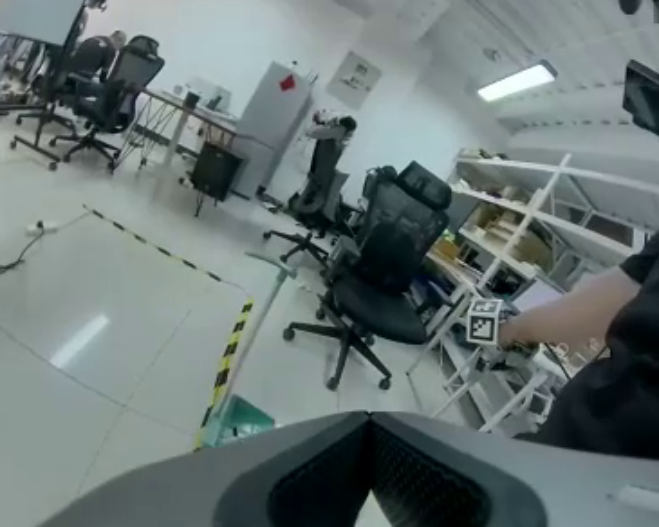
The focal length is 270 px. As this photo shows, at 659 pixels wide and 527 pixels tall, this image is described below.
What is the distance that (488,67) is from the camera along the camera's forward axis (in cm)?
267.8

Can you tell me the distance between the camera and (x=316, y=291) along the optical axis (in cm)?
213.2

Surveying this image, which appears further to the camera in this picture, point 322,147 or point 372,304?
point 322,147

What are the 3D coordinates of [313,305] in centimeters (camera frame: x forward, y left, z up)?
(191.8, 11.8, -29.9)

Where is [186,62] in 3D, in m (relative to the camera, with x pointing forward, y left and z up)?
(2.973, 1.887, 2.601)

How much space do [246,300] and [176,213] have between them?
1064 millimetres

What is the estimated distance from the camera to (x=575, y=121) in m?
2.300

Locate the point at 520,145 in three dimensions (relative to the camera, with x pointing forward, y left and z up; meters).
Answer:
(3.160, -2.638, 1.732)

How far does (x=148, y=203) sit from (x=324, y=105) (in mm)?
2381

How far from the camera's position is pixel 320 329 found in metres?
1.481

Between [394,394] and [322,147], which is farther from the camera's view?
[322,147]

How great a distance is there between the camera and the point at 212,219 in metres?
2.327

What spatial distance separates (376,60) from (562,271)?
3635mm

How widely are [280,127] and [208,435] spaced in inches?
122.62

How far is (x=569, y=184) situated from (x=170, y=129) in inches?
182.74

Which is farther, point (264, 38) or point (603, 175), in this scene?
point (264, 38)

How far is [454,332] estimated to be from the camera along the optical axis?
2.234 m

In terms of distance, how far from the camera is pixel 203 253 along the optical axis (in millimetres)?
1784

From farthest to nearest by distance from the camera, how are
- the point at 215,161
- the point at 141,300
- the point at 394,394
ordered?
1. the point at 215,161
2. the point at 394,394
3. the point at 141,300

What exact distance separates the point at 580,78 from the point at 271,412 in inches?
142.76

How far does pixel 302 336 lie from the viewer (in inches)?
61.16

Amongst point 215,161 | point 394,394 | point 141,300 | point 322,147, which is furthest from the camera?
point 215,161

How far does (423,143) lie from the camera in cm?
343.8
